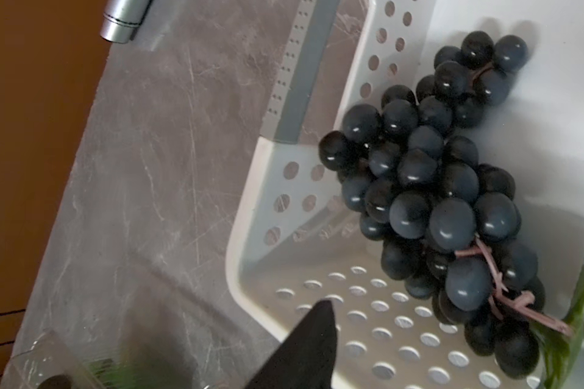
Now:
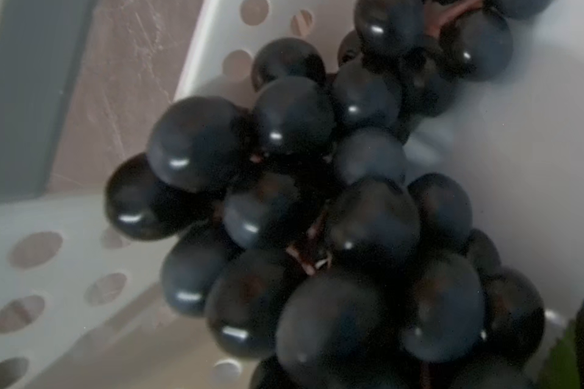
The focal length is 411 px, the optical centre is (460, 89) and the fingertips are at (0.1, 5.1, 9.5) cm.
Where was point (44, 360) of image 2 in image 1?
[285, 233]
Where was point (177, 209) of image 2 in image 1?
[352, 154]
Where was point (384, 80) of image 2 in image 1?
[444, 105]
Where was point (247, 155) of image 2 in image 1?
[378, 135]
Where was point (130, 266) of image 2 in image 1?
[318, 192]
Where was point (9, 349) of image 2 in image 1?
[276, 221]
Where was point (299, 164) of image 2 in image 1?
[401, 140]
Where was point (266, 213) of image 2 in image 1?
[389, 159]
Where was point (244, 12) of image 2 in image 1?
[369, 64]
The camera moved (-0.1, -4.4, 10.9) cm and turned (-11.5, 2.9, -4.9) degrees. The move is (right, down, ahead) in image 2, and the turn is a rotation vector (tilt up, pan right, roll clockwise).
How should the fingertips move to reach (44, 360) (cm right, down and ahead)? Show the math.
In image 1: (285, 233)
Lens distortion: small
With the camera's turn undone = (285, 233) rotated by (11.5, -2.9, 4.9) degrees = (260, 132)
Disparity in y = 132 - 360 = -228 px
Pixels from centre = 132 - 89 = 43 px
Depth = (focal length · move down - pixels from centre · move ahead) / disparity = (411 · (-4.4) - 43 · 10.9) / (-228) = (-1808.4 - 468.7) / (-228) = -2277.1 / (-228) = 10.0 cm
Right of the camera ≈ -10.1 cm
Down from the camera ≈ 6.2 cm
Offset = (right, down, depth) - fingertips = (-10.1, 6.2, 10.0) - (0.1, 5.1, 9.5) = (-10.2, 1.1, 0.5) cm
Between the fingers? no
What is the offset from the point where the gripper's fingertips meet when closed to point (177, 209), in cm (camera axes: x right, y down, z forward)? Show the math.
In image 1: (352, 154)
Lens distortion: small
With the camera's turn undone = (352, 154) rotated by (11.5, -2.9, 4.9) degrees = (329, 61)
Disparity in x = 329 - 177 = 152 px
Pixels from centre = 329 - 460 = -131 px
Depth = (focal length · move right - pixels from centre · move ahead) / disparity = (411 · (-0.1) - (-131) · 10.9) / 152 = (-41.1 - (-1427.9)) / 152 = 1386.8 / 152 = 9.1 cm
Right of the camera ≈ -6.3 cm
Down from the camera ≈ 2.5 cm
Offset = (right, down, depth) - fingertips = (-6.3, 2.5, 9.1) - (0.1, 5.1, 9.5) = (-6.4, -2.6, -0.4) cm
Between the fingers? no
